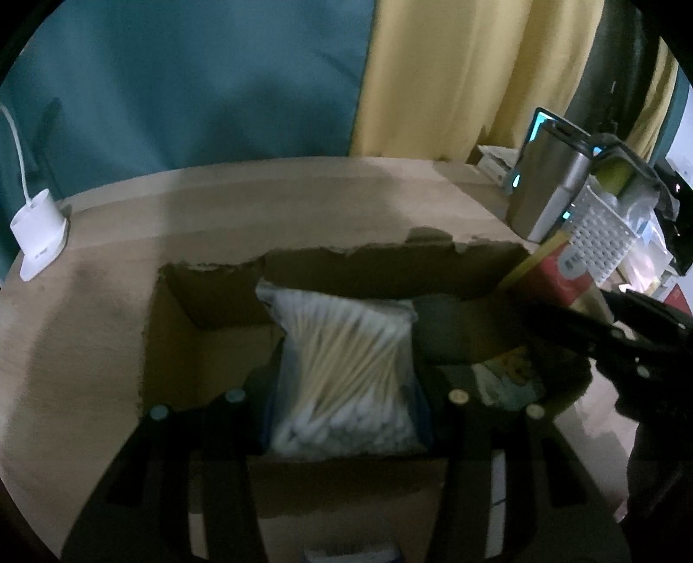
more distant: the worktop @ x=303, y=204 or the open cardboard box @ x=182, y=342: The worktop.
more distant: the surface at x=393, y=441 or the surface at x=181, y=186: The surface at x=181, y=186.
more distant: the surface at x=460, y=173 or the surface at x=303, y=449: The surface at x=460, y=173.
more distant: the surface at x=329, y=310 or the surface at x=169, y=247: The surface at x=169, y=247.
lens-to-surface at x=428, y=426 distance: 2.8 in.
